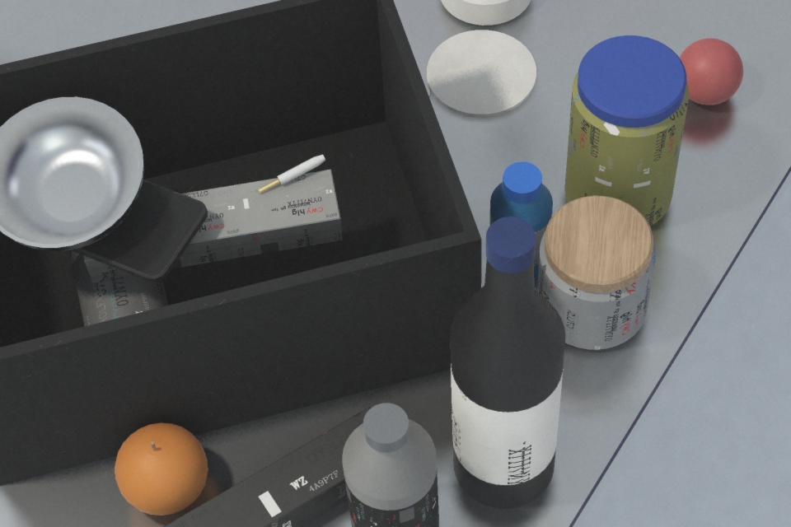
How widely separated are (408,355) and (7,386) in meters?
0.301

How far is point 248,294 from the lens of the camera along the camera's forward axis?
1.137 m

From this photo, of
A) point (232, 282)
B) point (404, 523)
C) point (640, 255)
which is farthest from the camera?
point (232, 282)

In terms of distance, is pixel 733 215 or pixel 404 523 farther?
pixel 733 215

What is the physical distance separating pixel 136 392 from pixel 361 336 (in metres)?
0.168

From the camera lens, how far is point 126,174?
1.242 meters

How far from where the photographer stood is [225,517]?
3.913 feet

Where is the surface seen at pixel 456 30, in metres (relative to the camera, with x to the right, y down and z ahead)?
(0.055, -0.209, 1.485)

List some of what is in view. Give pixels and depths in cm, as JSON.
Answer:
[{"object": "ball", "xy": [712, 71], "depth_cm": 138.3}]

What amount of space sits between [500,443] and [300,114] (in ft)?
1.262

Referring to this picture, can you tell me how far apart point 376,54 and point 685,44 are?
0.295m

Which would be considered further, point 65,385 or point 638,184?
point 638,184

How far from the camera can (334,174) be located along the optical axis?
1.398m

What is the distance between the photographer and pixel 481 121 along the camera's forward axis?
142.7 cm

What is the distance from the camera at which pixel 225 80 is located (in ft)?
4.361

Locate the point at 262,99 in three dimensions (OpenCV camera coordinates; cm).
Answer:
(-10.9, -13.5, 136.0)

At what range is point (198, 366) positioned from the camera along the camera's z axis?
1191mm

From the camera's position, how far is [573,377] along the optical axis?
4.214 feet
